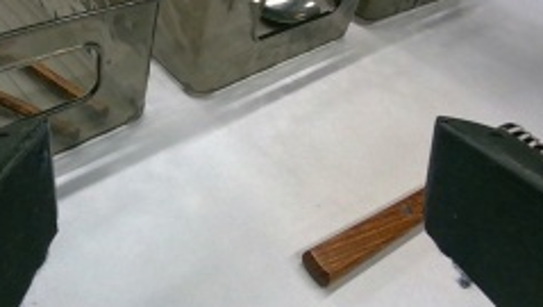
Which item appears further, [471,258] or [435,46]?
[435,46]

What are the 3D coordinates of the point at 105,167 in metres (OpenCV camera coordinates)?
(-0.080, 0.007, 0.230)

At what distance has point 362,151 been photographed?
28.8 centimetres

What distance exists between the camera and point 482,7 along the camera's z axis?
477mm

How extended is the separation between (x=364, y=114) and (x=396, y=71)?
64 millimetres

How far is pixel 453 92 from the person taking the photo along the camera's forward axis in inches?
14.07

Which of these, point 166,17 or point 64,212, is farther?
point 166,17

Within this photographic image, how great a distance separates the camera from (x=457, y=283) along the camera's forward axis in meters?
0.242

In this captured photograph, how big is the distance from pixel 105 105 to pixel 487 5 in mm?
396

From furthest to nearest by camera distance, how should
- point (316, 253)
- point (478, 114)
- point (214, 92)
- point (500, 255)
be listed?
point (478, 114)
point (214, 92)
point (316, 253)
point (500, 255)

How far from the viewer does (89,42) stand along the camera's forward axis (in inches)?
7.51

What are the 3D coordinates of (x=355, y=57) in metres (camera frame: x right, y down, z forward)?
(0.058, -0.068, 0.355)

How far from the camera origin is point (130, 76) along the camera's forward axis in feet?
0.743

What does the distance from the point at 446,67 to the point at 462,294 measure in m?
0.194

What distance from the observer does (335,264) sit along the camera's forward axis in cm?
21.8

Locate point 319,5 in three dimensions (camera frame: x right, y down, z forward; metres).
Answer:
(0.033, -0.105, 0.350)

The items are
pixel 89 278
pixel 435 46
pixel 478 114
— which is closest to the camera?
pixel 89 278

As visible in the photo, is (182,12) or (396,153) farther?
(396,153)

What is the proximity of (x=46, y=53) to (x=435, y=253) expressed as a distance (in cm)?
19.7

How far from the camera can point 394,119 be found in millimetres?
317

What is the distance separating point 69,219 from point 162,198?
1.68 inches

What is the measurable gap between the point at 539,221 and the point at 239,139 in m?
0.197

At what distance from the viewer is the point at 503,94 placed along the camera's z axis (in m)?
0.373
